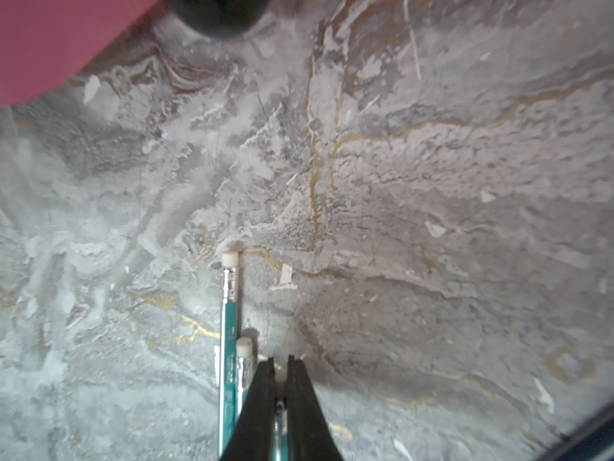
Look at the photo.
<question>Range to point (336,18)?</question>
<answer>The camera is 96 millimeters from point (336,18).</answer>
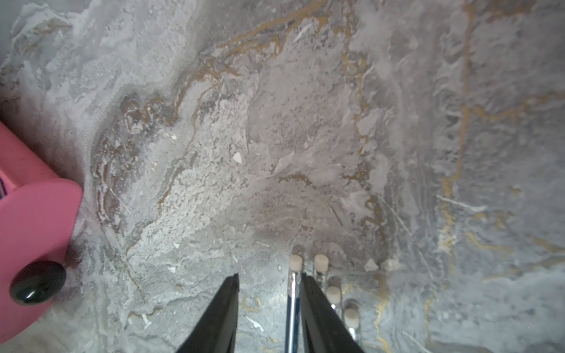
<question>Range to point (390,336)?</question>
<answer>The camera is 98 millimeters from point (390,336).</answer>
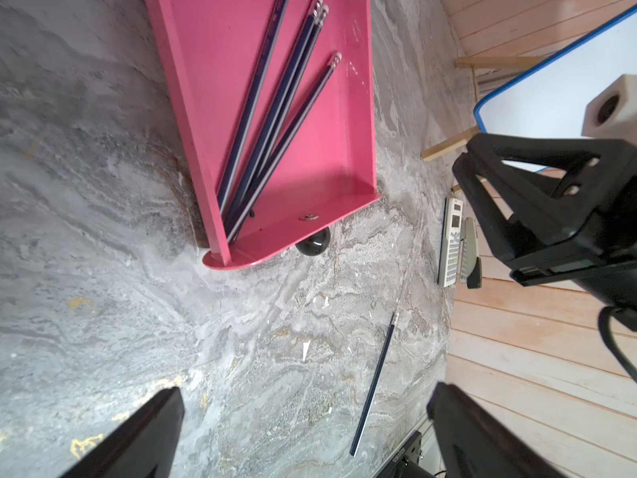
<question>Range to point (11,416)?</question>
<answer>The camera is 111 millimeters from point (11,416).</answer>
